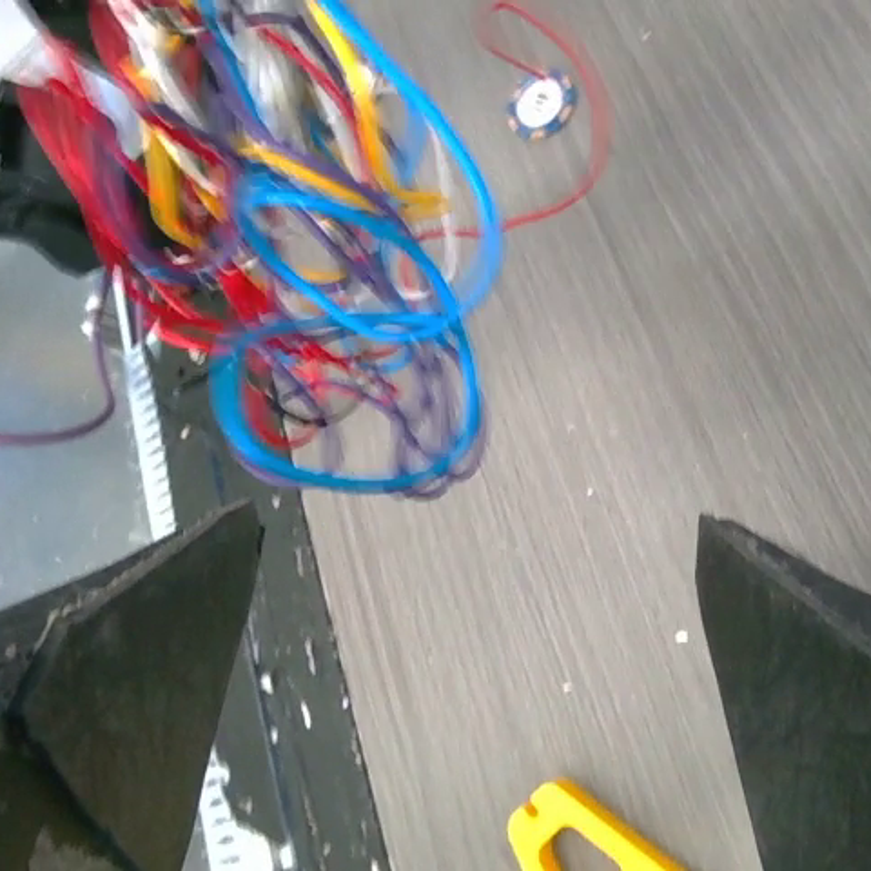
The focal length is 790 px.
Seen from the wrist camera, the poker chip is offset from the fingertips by 0.030 m right.
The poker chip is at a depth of 0.432 m.
